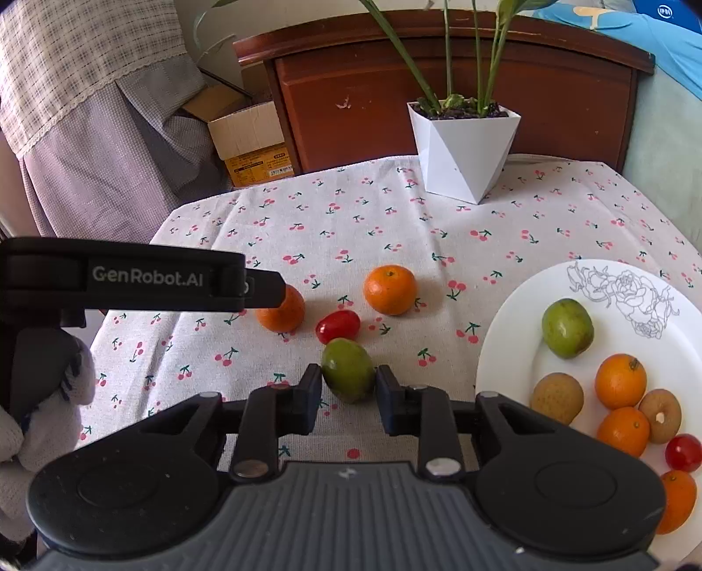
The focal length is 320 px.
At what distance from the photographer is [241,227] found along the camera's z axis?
311 millimetres

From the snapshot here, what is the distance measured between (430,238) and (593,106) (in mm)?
302

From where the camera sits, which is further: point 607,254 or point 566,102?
point 566,102

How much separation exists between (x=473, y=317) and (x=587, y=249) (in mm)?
132

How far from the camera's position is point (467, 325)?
192 mm

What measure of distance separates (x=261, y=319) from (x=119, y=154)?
391 millimetres

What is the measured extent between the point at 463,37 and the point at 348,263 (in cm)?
25.6

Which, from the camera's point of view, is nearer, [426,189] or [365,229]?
[365,229]

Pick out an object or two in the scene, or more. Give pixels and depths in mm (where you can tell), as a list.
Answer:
- round orange tangerine [390,289]: 194 mm
- small red cherry tomato [337,326]: 190 mm
- oval green fruit [347,370]: 145 mm
- green plant [463,149]: 244 mm
- line-drawn rose [635,298]

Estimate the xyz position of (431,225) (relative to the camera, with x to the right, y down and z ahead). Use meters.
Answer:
(0.071, -0.058, 0.263)

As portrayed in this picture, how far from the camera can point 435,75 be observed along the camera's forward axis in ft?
0.891

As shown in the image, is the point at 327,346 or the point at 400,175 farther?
the point at 400,175

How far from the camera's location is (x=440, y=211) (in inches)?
11.12

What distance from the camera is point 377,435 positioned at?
155 mm

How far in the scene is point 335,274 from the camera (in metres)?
0.241

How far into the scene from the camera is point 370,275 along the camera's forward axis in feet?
0.671

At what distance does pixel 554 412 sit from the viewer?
12.0 centimetres

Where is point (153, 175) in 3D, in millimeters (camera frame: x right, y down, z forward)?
(-285, -176, 401)
